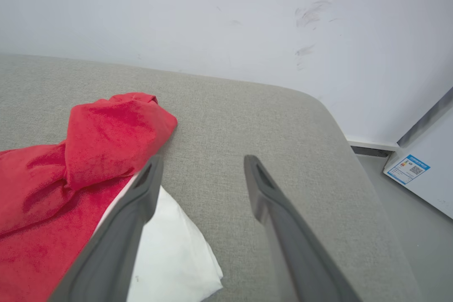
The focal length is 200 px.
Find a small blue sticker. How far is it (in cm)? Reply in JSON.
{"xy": [410, 168], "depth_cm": 65.2}
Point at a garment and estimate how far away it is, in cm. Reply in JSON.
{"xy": [22, 200], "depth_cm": 17.4}
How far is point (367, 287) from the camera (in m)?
0.191
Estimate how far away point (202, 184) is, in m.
0.251
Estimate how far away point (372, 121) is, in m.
0.716
